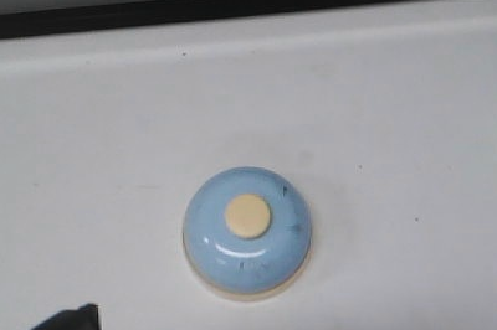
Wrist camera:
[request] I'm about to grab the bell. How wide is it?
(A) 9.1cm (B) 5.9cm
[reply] (B) 5.9cm
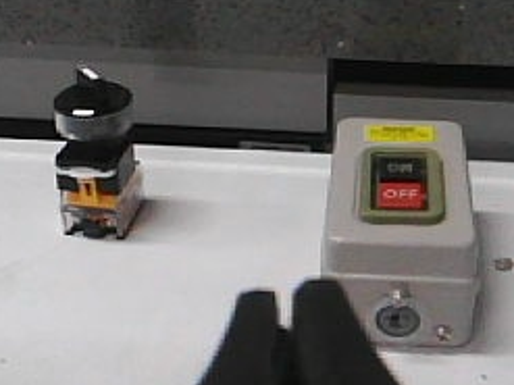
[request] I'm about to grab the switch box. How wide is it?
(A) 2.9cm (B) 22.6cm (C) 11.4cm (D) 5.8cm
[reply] (D) 5.8cm
